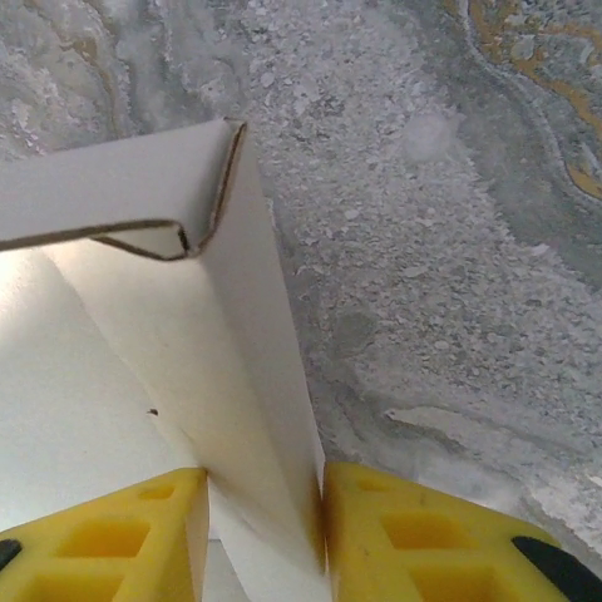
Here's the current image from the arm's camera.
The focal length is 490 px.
For the plain white thin-cardboard paper box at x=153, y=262, what's the left/right correction for the gripper? Measure in cm. Leave out the unit. Use signs: + is right. -> -1.4
What's the straight-line gap from fingertip to the white cardboard at x=198, y=322? Measure in cm. Leave out the unit. -> 4.5
What's the z-distance of the plain white thin-cardboard paper box from the camera? Measure in cm. Leave out the unit. -> 6.0
